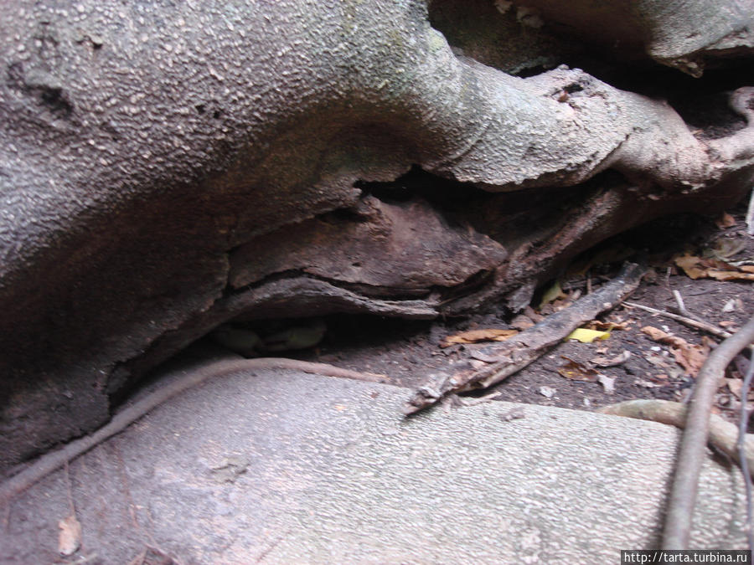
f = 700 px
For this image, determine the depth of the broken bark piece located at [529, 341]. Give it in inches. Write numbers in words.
Thirty-two inches.
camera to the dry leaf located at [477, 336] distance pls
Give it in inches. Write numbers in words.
Thirty-four inches.
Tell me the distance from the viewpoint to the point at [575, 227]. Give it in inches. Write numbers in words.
Thirty-four inches.
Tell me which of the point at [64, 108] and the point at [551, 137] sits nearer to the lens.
The point at [64, 108].
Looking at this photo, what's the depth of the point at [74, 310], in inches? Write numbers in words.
Twenty-five inches.
